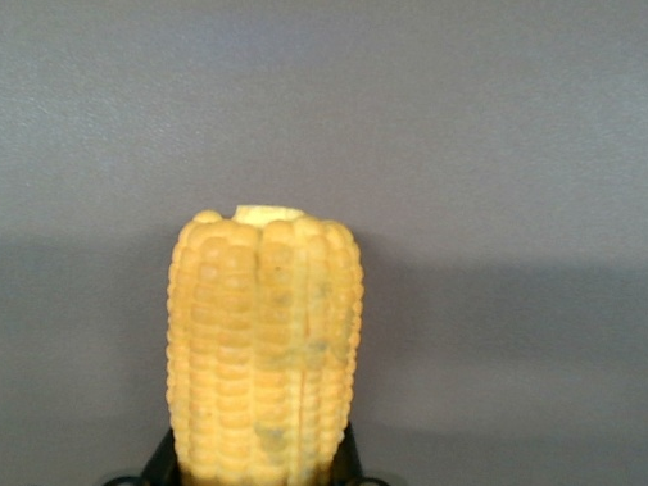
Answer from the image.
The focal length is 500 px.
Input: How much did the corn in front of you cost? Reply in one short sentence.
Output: I can't tell what the corn cost from this photo.
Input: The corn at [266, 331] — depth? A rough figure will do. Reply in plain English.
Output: The range from the camera to the corn at [266, 331] is 11 centimeters.
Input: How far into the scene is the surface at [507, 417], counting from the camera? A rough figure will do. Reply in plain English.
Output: Seen from the camera, the surface at [507, 417] lies at a depth of 16 centimeters.
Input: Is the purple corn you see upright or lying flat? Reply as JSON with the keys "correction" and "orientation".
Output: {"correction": "The corn is yellow, not purple.", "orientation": "upright"}
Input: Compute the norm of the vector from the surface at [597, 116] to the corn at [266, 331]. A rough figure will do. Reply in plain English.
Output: The corn at [266, 331] lies at a distance from the surface at [597, 116] of about 12 centimeters.
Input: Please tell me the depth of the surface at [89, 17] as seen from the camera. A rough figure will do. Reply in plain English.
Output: The distance from the camera to the surface at [89, 17] is 15 centimeters.
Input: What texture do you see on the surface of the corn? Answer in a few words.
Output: Bumpy rows of kernels
